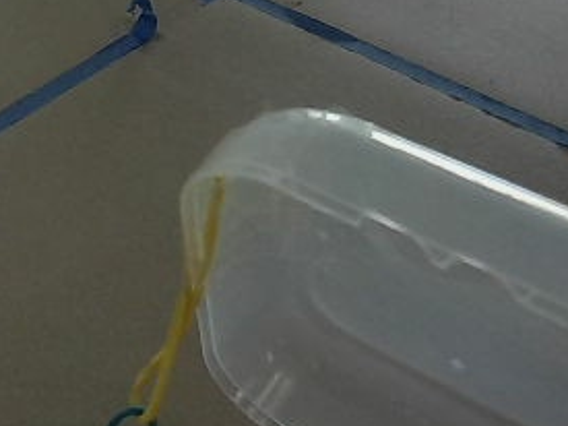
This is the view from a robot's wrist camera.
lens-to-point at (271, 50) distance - 42.7 cm
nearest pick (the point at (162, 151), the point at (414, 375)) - the point at (414, 375)
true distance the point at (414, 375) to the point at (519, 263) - 8.5 cm
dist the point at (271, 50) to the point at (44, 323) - 17.7 cm
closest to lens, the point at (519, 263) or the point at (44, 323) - the point at (519, 263)
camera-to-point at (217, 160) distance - 17.4 cm
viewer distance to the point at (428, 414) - 24.2 cm
